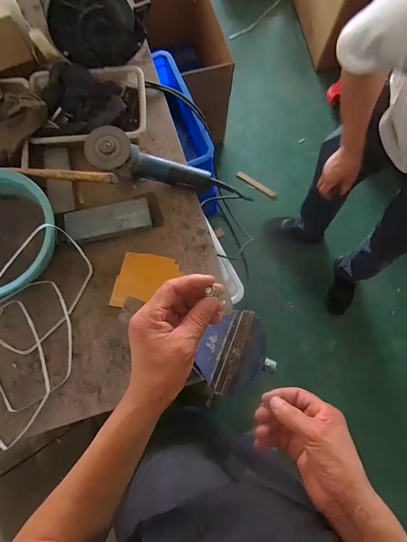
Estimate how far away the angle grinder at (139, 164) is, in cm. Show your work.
Edge pixels: (87, 135), (203, 191)
True size ≈ 31.0 cm
Size in pixels = √((203 − 87)² + (191 − 135)²) = 129 px
Focal length ≈ 320 px
Depth = focal length × true size ÷ size in pixels = 320 × 31.0 ÷ 129 = 76.9 cm
